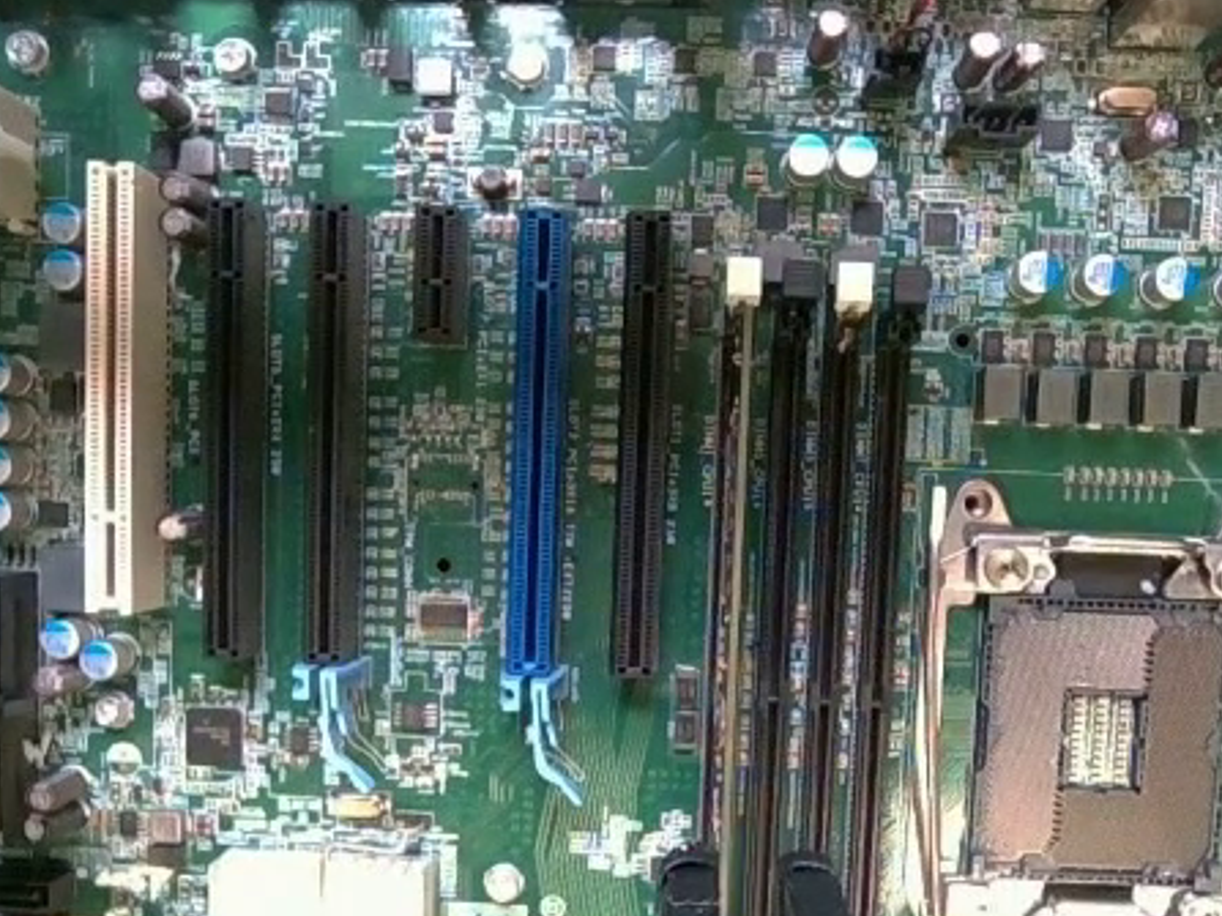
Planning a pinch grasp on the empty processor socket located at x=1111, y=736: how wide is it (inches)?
1.9 in
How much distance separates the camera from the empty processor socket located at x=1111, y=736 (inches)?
8.6 in
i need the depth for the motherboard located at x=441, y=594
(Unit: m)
0.219 m
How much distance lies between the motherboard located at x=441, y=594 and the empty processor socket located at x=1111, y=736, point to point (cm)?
13.9 cm
